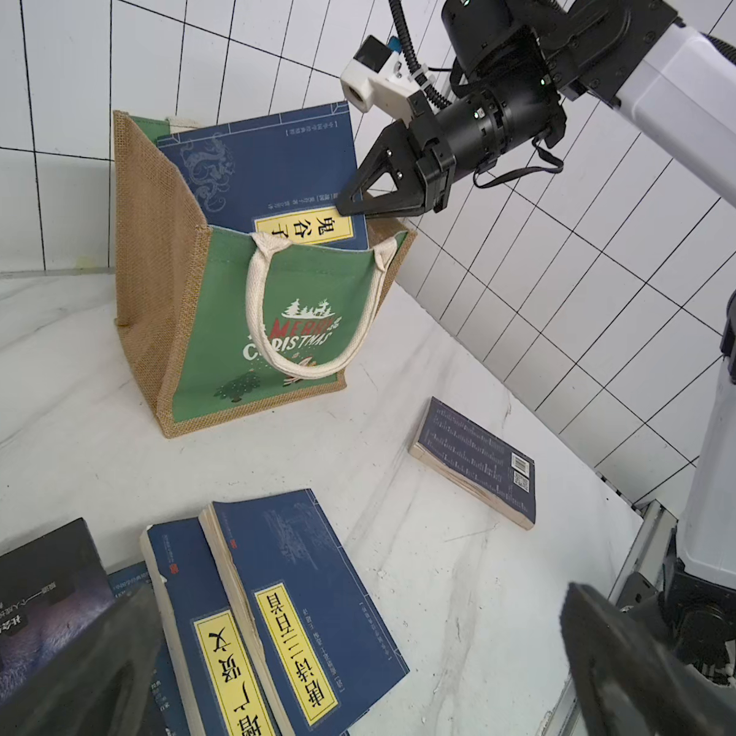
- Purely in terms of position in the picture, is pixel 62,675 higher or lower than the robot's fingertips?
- Lower.
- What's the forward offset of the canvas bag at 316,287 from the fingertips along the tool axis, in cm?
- 33 cm.
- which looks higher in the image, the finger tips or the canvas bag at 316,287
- The canvas bag at 316,287.
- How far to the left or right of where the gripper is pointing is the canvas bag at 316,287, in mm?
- 33 mm left.
